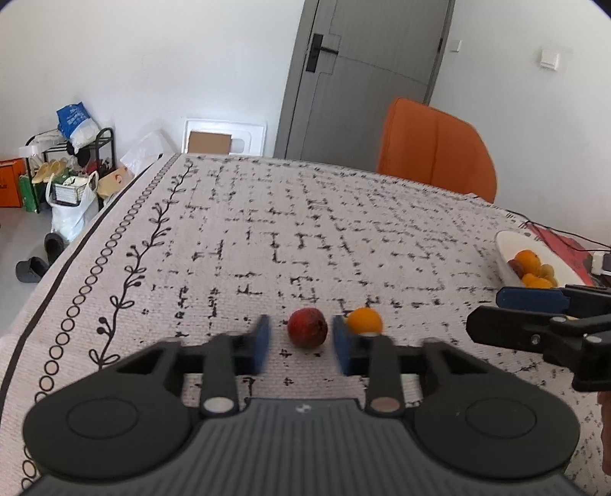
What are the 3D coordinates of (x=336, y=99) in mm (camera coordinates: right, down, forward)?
(188, -879, 1425)

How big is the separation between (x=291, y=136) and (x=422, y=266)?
1454mm

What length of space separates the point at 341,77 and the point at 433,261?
1.467m

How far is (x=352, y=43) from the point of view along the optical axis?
1.230 metres

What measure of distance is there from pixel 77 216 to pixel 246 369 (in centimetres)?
151.4

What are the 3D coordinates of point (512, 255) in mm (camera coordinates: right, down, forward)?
(266, 0, 290)

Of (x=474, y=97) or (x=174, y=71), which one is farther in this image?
(x=174, y=71)

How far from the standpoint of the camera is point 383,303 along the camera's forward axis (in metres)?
0.209

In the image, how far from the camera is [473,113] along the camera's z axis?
113.0 cm

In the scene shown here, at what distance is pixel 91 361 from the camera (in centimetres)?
11.8

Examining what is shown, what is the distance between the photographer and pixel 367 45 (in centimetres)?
124.0

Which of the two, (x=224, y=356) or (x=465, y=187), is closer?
(x=224, y=356)

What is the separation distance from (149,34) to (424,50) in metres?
1.584

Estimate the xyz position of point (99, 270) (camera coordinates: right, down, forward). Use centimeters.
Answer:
(-15.1, 1.2, 17.2)

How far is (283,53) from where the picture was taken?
123.9 cm

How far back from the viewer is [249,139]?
1491mm

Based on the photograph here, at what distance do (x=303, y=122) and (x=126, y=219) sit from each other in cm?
145.7

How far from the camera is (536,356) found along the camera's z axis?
184mm

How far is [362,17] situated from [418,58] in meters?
0.420

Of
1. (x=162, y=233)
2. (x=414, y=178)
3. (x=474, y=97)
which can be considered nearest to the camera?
(x=162, y=233)

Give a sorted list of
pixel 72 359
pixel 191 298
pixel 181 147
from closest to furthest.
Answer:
pixel 72 359, pixel 191 298, pixel 181 147

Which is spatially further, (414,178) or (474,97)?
(474,97)

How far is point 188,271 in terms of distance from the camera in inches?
7.57
